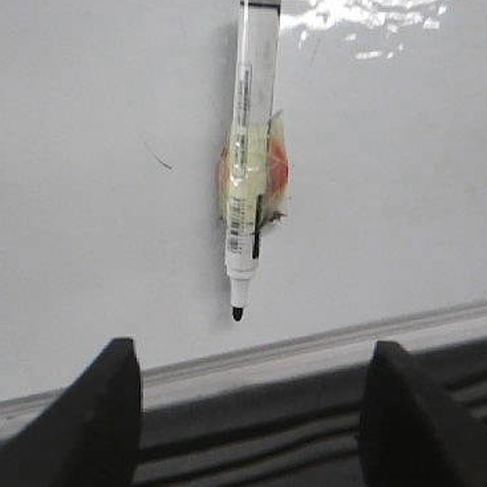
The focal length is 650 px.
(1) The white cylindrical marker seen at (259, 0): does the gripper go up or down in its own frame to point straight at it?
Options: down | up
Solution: up
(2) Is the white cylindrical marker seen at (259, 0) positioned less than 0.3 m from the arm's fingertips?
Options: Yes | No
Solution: Yes
